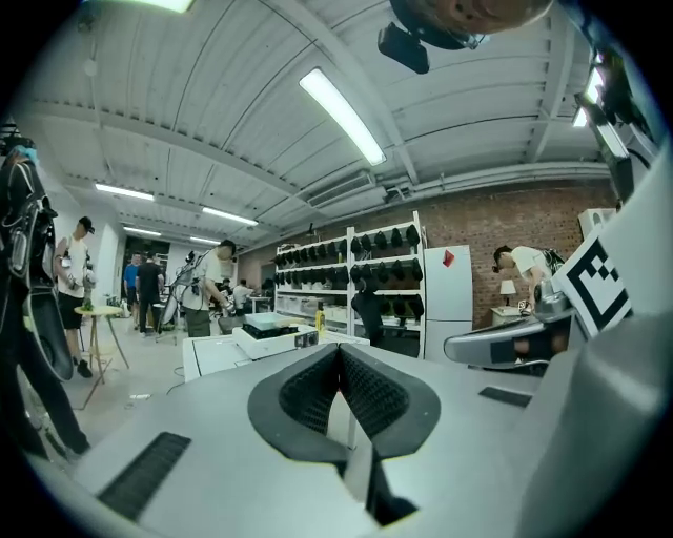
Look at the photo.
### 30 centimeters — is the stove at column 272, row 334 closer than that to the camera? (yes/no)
no

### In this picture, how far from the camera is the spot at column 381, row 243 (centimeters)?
about 218.1 centimeters

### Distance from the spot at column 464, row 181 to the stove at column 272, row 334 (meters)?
about 3.076 meters

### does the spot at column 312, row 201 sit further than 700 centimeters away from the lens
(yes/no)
no

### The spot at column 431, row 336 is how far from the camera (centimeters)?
about 177.6 centimeters

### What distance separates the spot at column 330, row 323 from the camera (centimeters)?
about 272.5 centimeters

